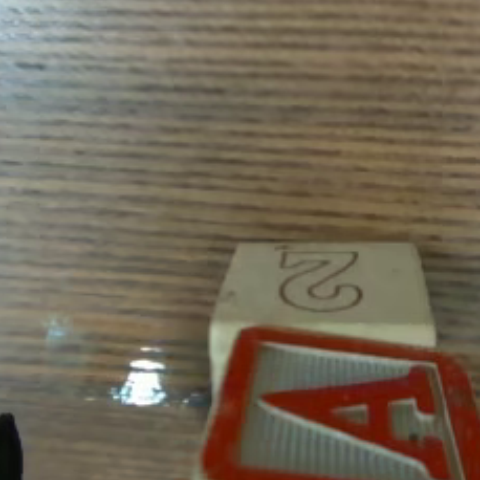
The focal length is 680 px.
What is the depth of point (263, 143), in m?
0.112
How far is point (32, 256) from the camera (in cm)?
12.1
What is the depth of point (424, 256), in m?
0.117
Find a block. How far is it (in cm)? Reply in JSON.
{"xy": [346, 445], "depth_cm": 7.0}
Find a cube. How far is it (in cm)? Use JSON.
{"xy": [338, 288], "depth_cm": 10.1}
